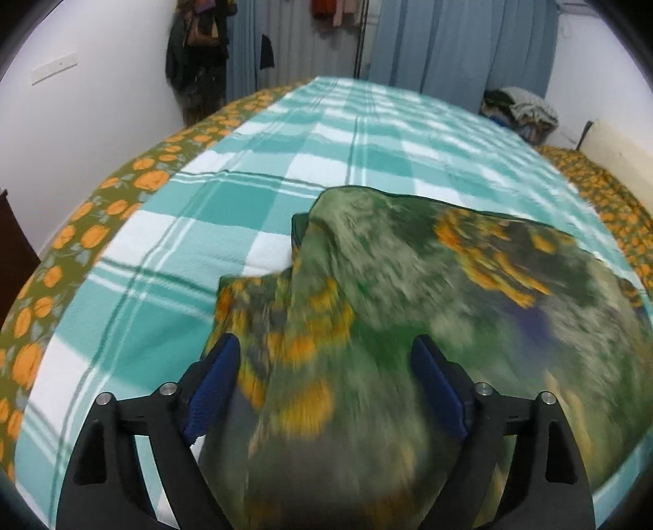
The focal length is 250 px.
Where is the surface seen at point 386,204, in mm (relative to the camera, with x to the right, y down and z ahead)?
(40, -44, 159)

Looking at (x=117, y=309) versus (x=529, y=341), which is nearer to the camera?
(x=529, y=341)

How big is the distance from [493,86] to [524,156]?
1.454m

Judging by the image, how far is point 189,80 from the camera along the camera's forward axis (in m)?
1.324

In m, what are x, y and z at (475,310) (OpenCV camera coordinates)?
(0.082, 0.021, 0.120)

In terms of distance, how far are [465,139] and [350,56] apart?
2.973 metres

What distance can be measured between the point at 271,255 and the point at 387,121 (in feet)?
1.755

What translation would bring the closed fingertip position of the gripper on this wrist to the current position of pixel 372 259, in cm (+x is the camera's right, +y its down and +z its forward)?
(2.6, -4.1, 0.4)

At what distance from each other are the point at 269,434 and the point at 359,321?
61 mm

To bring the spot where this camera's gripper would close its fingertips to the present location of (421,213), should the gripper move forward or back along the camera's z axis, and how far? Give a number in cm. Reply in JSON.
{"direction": "forward", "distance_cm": 3.0}

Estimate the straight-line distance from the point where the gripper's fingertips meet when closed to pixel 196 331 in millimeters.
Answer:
89

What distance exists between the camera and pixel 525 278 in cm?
13.6

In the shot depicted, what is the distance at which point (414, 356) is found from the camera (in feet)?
0.327

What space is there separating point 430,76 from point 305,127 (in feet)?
6.188

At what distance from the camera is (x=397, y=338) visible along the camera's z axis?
10.7 centimetres

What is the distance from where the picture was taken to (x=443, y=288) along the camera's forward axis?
0.422ft

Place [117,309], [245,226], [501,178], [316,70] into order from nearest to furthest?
1. [117,309]
2. [245,226]
3. [501,178]
4. [316,70]

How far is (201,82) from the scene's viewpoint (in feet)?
4.461

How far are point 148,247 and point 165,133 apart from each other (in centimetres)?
210.9

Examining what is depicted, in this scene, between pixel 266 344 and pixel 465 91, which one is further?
pixel 465 91

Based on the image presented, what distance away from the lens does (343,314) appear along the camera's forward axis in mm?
111

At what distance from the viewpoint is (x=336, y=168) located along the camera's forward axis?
12.48 inches

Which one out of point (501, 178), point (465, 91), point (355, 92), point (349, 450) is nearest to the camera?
point (349, 450)

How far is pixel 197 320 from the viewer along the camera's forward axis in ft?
0.514

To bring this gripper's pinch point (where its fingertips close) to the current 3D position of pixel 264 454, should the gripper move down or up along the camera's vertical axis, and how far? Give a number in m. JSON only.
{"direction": "down", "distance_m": 0.033}

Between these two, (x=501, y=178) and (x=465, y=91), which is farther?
(x=465, y=91)

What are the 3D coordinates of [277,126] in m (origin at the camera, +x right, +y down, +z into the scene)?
(-0.093, -0.283, 0.431)
